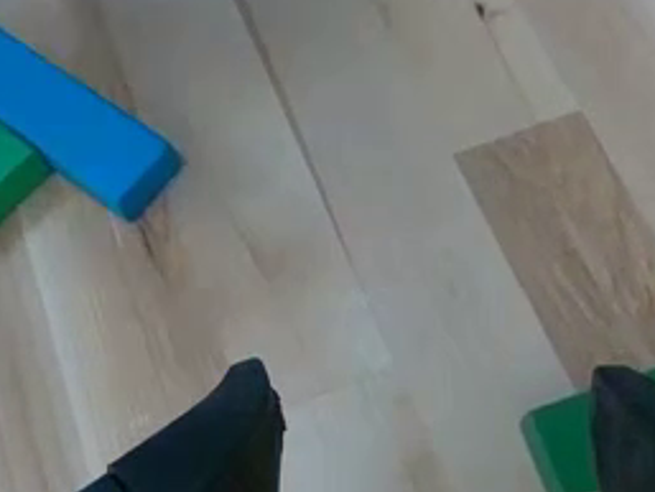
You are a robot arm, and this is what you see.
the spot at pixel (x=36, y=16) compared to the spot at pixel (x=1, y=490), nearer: spot at pixel (x=1, y=490)
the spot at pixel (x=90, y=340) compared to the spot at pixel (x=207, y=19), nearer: spot at pixel (x=90, y=340)
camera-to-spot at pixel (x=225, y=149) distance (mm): 262
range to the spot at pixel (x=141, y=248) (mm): 248
